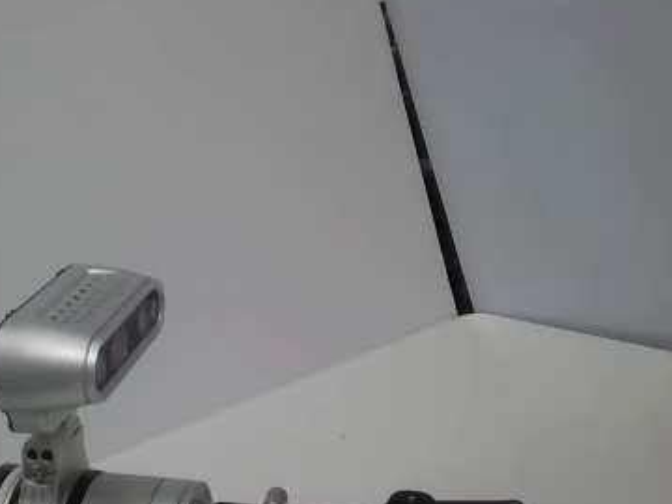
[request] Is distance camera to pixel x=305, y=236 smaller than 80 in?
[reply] Yes
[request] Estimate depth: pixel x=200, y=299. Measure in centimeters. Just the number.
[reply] 87.5
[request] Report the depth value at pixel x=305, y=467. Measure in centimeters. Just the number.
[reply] 72.8
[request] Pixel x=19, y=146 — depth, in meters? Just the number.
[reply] 0.800
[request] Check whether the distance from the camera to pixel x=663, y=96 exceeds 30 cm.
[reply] Yes
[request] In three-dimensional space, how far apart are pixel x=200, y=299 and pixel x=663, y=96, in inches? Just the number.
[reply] 14.7
